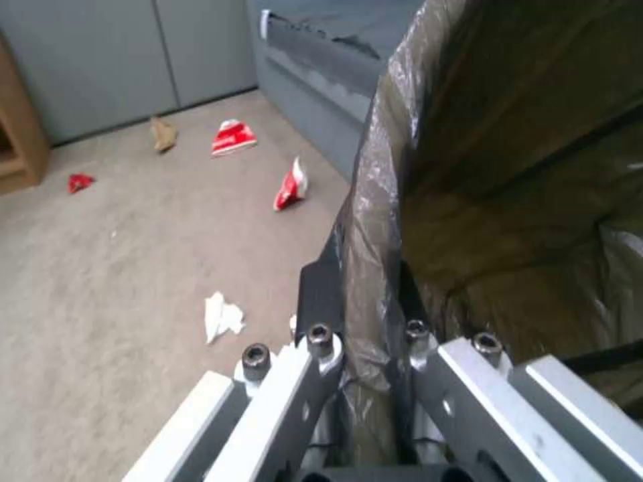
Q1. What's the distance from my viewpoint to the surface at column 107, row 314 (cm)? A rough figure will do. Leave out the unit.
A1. 73

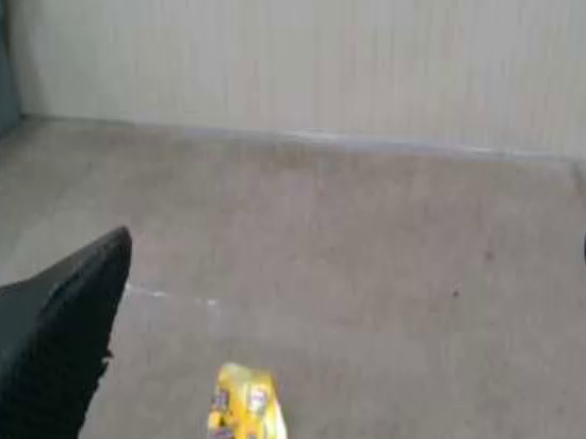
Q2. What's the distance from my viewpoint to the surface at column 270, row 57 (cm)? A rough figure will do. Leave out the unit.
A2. 103

